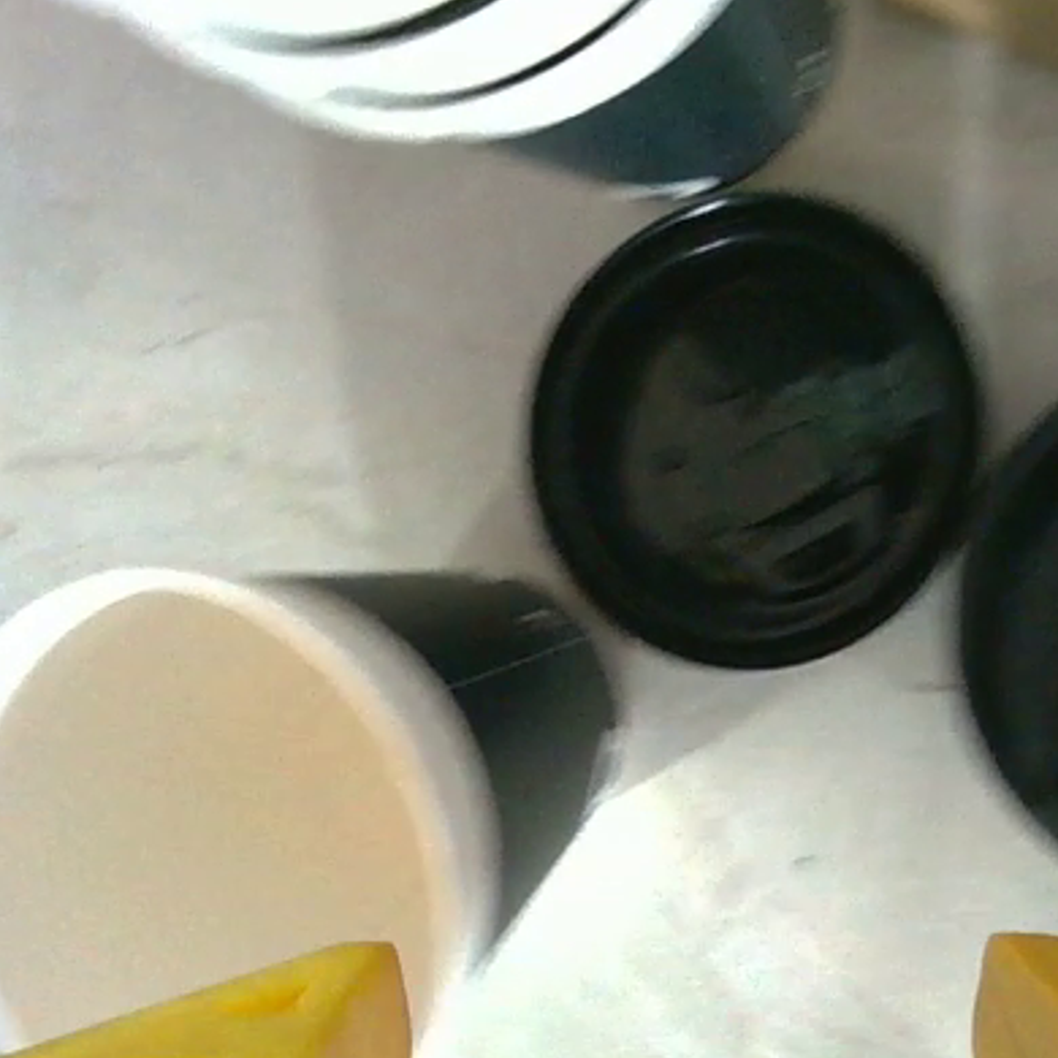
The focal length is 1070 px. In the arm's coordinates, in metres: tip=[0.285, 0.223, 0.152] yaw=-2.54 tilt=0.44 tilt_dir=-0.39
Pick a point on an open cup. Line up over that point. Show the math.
Open cup: pixel (199, 788)
Going straight down, the gripper lands at: (848, 699)
Gap right in the image ~ -0.081 m
Gap up in the image ~ 0.004 m
Image right, in the arm's axes = (cos(yaw), sin(yaw)) = (cos(-2.54), sin(-2.54)) = (-0.824, -0.566)
Image up, in the arm's axes = (-sin(yaw), cos(yaw)) = (0.566, -0.824)
Move = gap right * image right + gap up * image up = -0.081 * (-0.824, -0.566) + 0.004 * (0.566, -0.824) = (0.069, 0.043) m
Goal = tip + move = (0.285, 0.223) + (0.069, 0.043) = (0.354, 0.266) m
Length of the move = sqrt(0.069**2 + 0.043**2) = 0.081 m
Lined up already (within 0.02 m)? 0.081 >= 0.02, so no
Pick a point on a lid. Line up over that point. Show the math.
Lid: pixel (758, 429)
Going straight down, the gripper lands at: (848, 699)
Gap right in the image ~ -0.018 m
Gap up in the image ~ 0.057 m
Image right, in the arm's axes = (cos(yaw), sin(yaw)) = (cos(-2.54), sin(-2.54)) = (-0.824, -0.566)
Image up, in the arm's axes = (-sin(yaw), cos(yaw)) = (0.566, -0.824)
Move = gap right * image right + gap up * image up = -0.018 * (-0.824, -0.566) + 0.057 * (0.566, -0.824) = (0.047, -0.037) m
Goal = tip + move = (0.285, 0.223) + (0.047, -0.037) = (0.332, 0.186) m
Length of the move = sqrt(0.047**2 + (-0.037)**2) = 0.060 m
Lined up already (within 0.02 m)? 0.060 >= 0.02, so no
